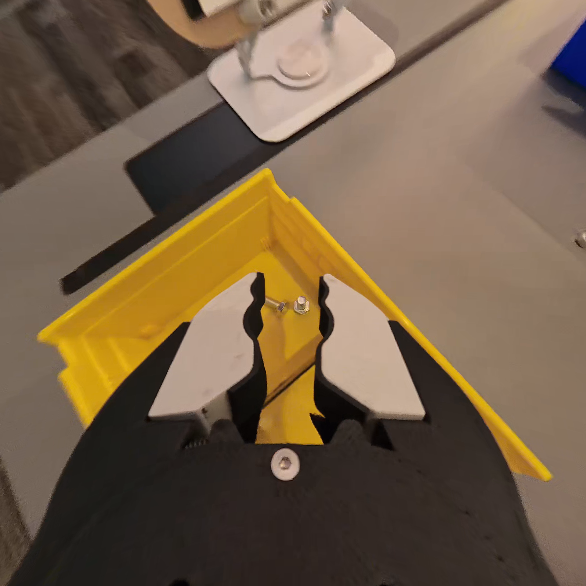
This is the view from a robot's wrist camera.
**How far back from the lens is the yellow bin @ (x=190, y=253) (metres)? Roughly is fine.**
0.21

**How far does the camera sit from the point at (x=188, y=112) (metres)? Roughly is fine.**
0.34

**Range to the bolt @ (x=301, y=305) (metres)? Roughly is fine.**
0.25

